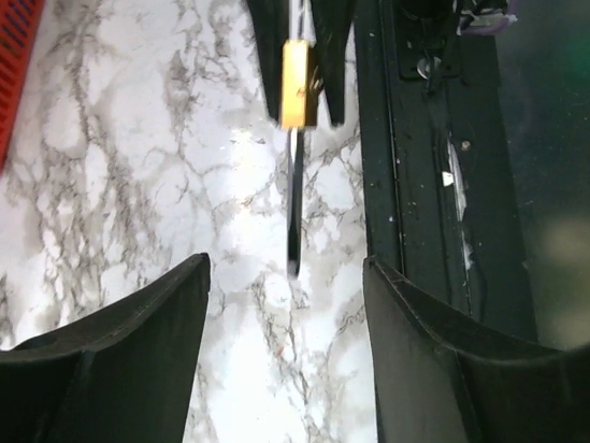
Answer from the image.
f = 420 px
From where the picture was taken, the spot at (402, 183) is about 44.8 centimetres away.
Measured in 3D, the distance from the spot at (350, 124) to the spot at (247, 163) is 12.2 centimetres.
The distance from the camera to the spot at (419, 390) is 7.7 centimetres.
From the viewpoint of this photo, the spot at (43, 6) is 50.7 centimetres away.
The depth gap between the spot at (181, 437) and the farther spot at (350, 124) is 34.6 centimetres.
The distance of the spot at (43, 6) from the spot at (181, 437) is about 57.4 centimetres.
